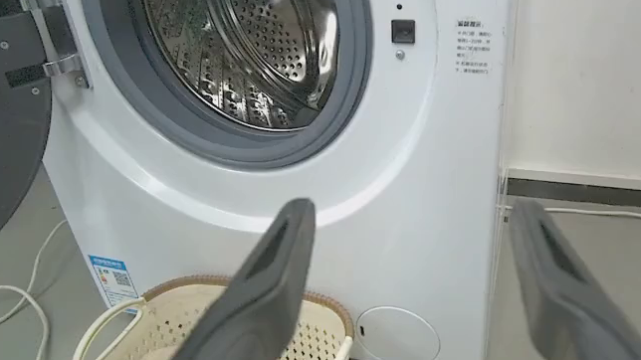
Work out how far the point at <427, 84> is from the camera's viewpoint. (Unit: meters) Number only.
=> 0.466
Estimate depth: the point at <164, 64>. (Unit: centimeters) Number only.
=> 67.2
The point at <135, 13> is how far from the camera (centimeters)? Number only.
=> 63.7
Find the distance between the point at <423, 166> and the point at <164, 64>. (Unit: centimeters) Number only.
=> 37.8
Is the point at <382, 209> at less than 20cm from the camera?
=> no
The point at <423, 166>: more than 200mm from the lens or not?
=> yes
